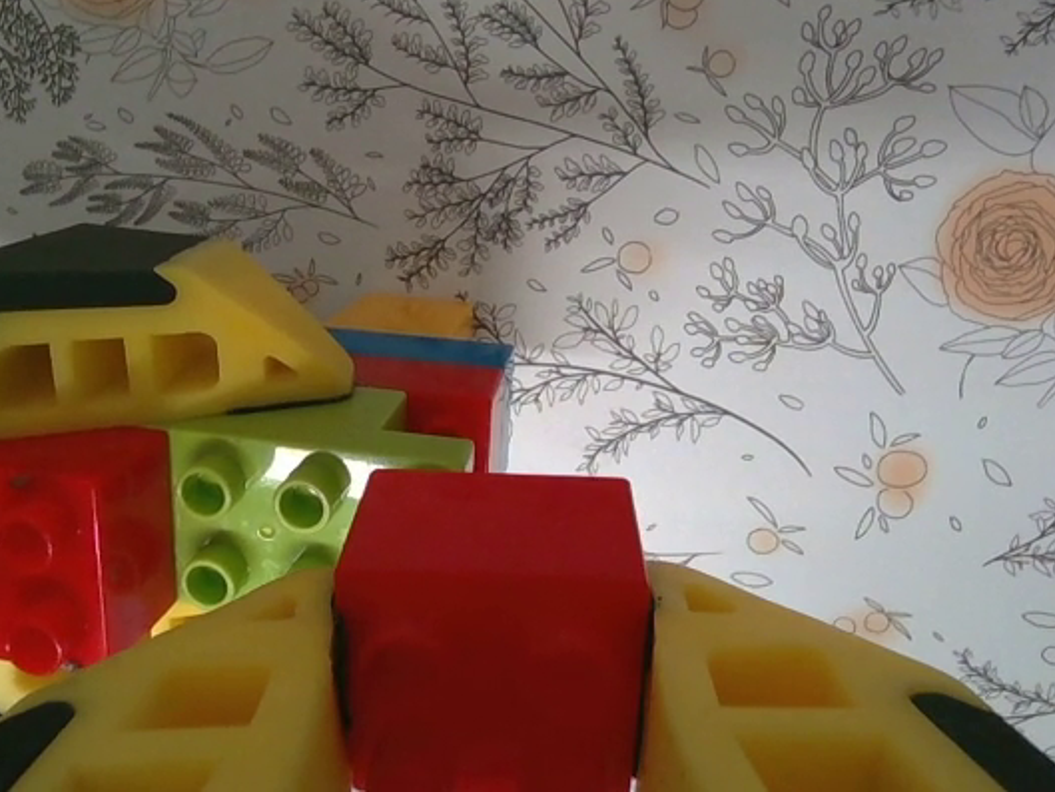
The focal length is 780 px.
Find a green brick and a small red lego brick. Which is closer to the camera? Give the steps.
Green brick: pixel (270, 481), depth ≈ 12.2 cm
Small red lego brick: pixel (493, 593), depth ≈ 7.8 cm
Compare the depths: 7.8 < 12.2
Closer: small red lego brick
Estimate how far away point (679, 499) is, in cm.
22.4
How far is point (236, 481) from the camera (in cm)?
12.0
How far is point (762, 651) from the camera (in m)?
0.071
